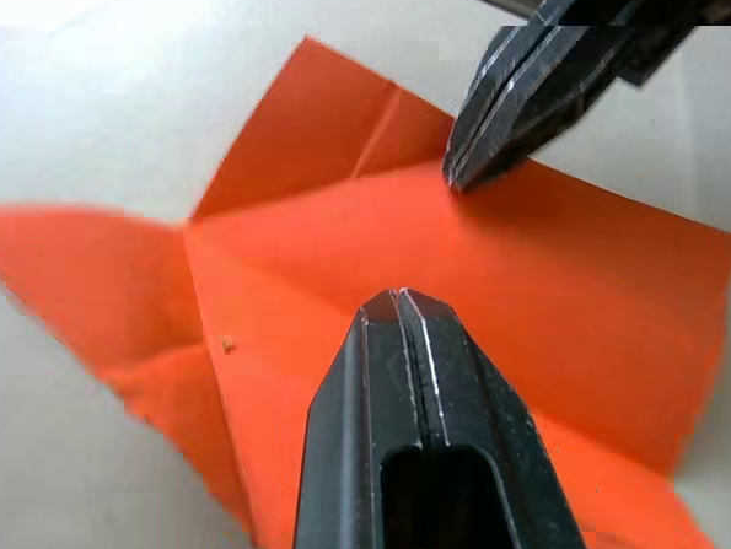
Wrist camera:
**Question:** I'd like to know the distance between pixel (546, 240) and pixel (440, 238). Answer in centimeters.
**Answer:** 2.7 cm

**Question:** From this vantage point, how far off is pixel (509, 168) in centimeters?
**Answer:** 12.5 cm

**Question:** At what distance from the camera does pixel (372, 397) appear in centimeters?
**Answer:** 6.0 cm

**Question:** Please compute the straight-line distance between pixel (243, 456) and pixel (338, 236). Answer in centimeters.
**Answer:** 6.4 cm

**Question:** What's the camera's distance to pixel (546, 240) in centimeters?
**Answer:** 12.6 cm

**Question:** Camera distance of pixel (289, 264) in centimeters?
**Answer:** 12.4 cm

